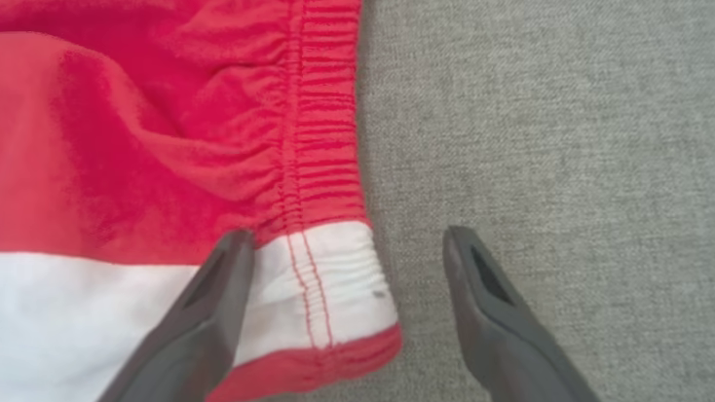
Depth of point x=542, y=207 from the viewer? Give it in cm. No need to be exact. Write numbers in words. twelve centimetres
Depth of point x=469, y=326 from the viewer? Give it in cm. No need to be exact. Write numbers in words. nine centimetres
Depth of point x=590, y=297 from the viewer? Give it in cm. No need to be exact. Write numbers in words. eleven centimetres
